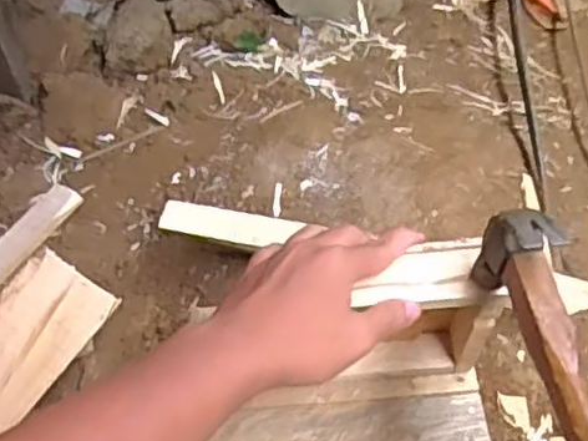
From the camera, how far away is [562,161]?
3.075 ft

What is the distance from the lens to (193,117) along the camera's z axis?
911mm

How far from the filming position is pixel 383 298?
19.42 inches

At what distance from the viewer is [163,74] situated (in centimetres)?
95.1

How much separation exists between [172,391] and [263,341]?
70mm

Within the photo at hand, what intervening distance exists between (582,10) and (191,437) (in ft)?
3.009

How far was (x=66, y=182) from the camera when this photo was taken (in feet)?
2.929

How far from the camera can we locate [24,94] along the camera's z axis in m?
0.945

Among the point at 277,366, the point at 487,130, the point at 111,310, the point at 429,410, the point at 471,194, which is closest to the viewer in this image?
the point at 277,366

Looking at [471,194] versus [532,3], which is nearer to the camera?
[471,194]

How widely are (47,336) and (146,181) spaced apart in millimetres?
217

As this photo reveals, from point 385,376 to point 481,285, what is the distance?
16.5 centimetres

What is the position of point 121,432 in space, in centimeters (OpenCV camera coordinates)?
(-7.1, 8.8, 33.0)

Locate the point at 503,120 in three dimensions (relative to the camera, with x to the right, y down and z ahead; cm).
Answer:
(25.3, -12.1, 96.2)

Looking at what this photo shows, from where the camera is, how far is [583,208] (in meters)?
0.895

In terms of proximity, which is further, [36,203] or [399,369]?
[36,203]

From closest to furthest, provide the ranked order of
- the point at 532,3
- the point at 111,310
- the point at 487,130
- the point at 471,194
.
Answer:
the point at 111,310, the point at 471,194, the point at 487,130, the point at 532,3

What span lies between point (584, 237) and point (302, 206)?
317 millimetres

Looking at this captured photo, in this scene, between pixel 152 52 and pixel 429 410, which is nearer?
pixel 429 410

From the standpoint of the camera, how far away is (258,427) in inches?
24.18

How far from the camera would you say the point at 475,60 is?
103.2 cm

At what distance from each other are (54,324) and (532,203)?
51.6 centimetres

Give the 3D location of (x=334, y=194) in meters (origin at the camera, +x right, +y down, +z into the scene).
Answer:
(0.041, -0.026, 0.805)
